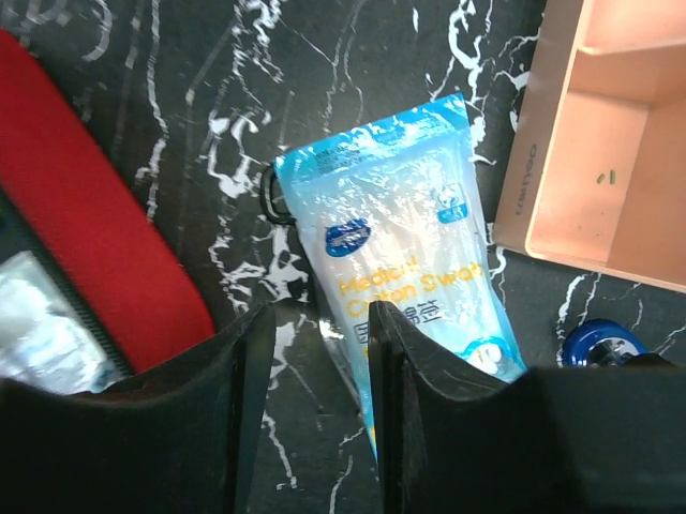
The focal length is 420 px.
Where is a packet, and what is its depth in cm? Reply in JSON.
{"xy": [382, 195], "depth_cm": 19.9}
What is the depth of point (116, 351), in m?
0.134
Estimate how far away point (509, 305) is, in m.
0.220
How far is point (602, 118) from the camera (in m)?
0.203
